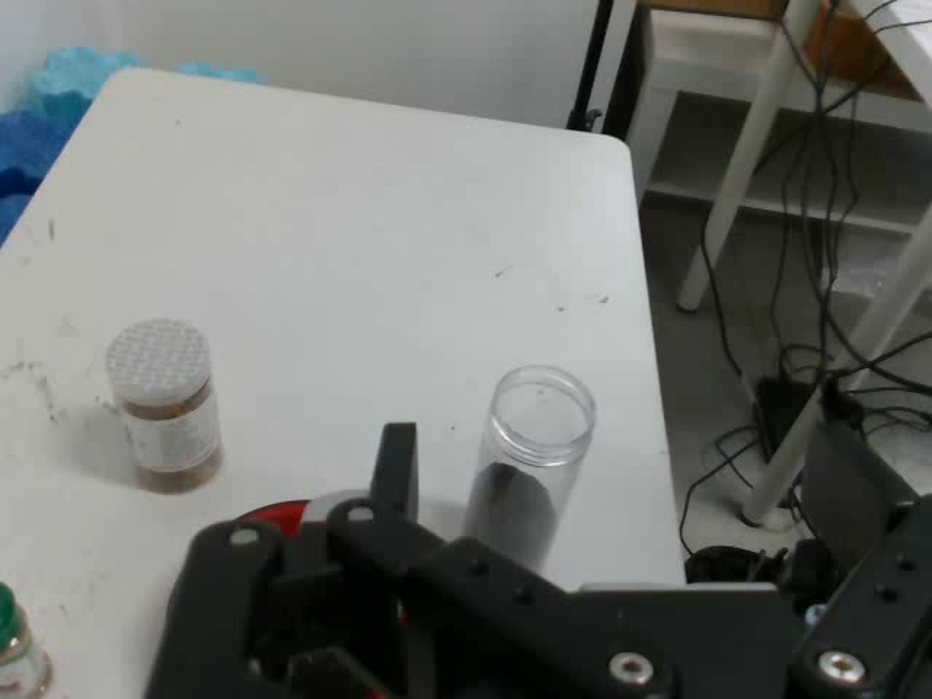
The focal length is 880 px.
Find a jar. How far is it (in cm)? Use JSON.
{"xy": [160, 357], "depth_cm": 58.2}
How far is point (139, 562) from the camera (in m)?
0.612
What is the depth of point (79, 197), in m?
0.848
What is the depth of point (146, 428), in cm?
58.6
